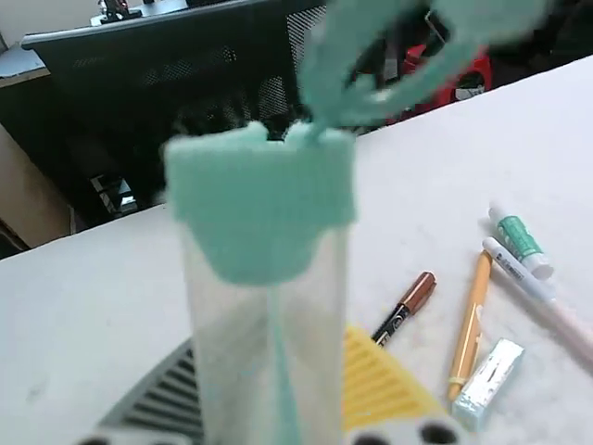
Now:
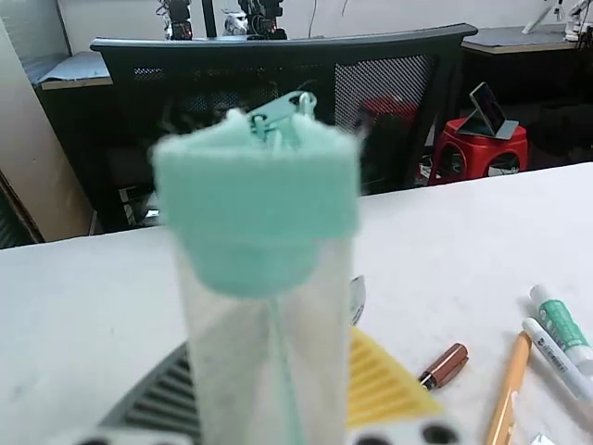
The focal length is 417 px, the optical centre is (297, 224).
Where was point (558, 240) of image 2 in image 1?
[511, 158]
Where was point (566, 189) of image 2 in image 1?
[517, 106]
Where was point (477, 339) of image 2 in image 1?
[443, 264]
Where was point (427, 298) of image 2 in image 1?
[395, 236]
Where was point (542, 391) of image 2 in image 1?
[504, 300]
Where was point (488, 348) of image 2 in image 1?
[453, 270]
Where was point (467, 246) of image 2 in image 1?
[428, 179]
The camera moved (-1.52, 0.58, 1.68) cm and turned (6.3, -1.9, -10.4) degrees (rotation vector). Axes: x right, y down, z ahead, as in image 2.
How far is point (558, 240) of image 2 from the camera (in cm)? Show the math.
In image 1: (511, 158)
Lens distortion: small
Corrected for the turn = (511, 158) rotated by (-6.3, 1.9, 10.4) degrees = (532, 245)
Parallax in x = 532 − 558 = -26 px
Pixels from centre = 532 − 297 = 235 px
Depth = (focal length × move right − pixels from centre × move ahead) ÷ parallax = (417 × (-1.52) − 235 × 1.68) ÷ (-26) = (-633.84 − 394.8) ÷ (-26) = -1028.64 ÷ (-26) = 39.6 cm
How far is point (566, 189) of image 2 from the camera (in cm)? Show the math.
In image 1: (517, 106)
Lens distortion: small
Corrected for the turn = (517, 106) rotated by (-6.3, 1.9, 10.4) degrees = (544, 195)
Parallax in x = 544 − 566 = -22 px
Pixels from centre = 544 − 297 = 247 px
Depth = (focal length × move right − pixels from centre × move ahead) ÷ parallax = (417 × (-1.52) − 247 × 1.68) ÷ (-22) = (-633.84 − 414.96) ÷ (-22) = -1048.8 ÷ (-22) = 47.7 cm
